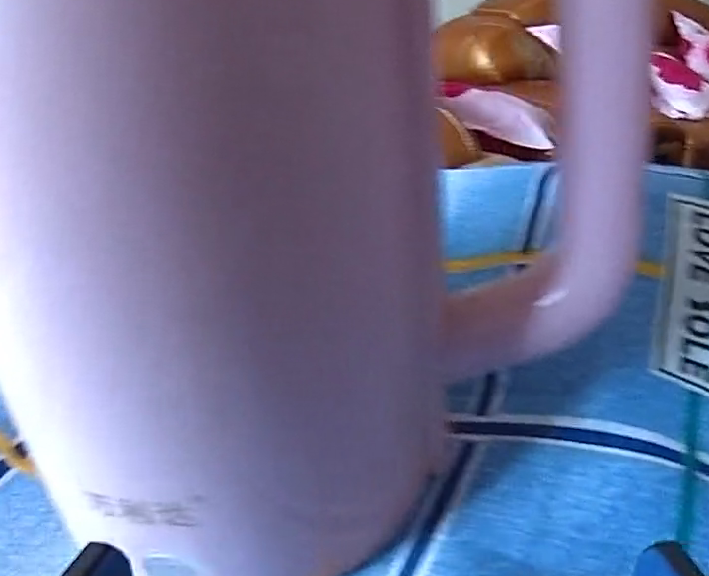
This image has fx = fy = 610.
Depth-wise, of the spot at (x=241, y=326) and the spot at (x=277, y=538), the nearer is the spot at (x=241, y=326).
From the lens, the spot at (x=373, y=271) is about 134 mm away.
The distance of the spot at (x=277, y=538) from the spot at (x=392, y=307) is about 65 mm.
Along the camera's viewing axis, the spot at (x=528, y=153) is 1186 mm out.
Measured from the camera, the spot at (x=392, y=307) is 142 mm away.
